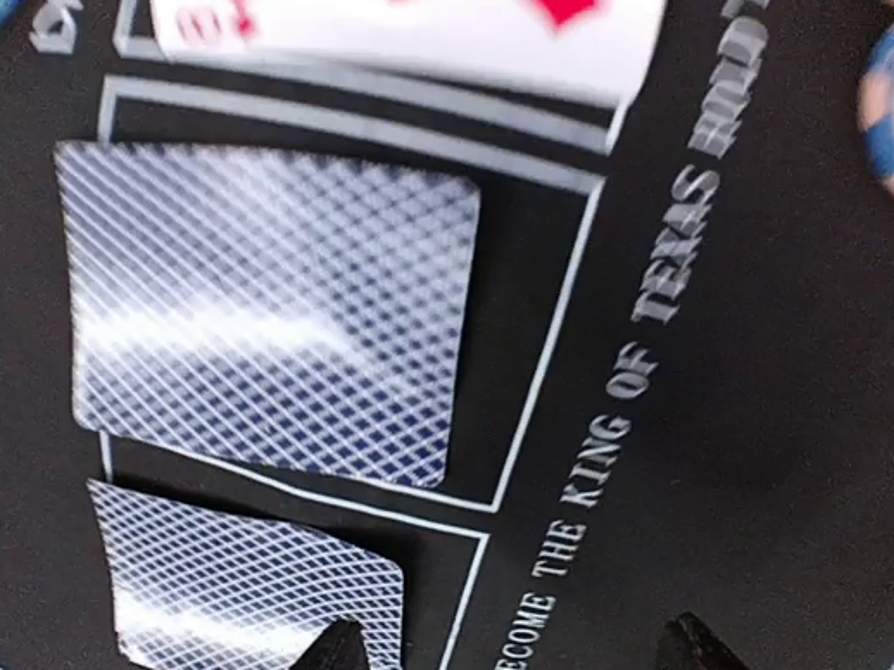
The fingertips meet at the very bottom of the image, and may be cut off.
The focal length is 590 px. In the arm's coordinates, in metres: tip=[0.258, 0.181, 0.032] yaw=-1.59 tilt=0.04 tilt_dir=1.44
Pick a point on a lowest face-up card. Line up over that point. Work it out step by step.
Lowest face-up card: at (549, 12)
Where the gripper would land: (516, 532)
Gap right in the image ≈ 0.006 m
Gap up in the image ≈ 0.099 m
Image right, in the arm's axes = (cos(yaw), sin(yaw)) = (cos(-1.59), sin(-1.59)) = (-0.019, -1.000)
Image up, in the arm's axes = (-sin(yaw), cos(yaw)) = (1.000, -0.019)
Move = gap right · image right + gap up · image up = 0.006 · (-0.019, -1.000) + 0.099 · (1.000, -0.019) = (0.099, -0.008) m
Target = tip + move = (0.258, 0.181) + (0.099, -0.008) = (0.357, 0.173) m
Distance to move = √(0.099² + (-0.008)²) = 0.099 m
Lined up to begin with (within 0.02 m)? 0.099 ≥ 0.02, so no
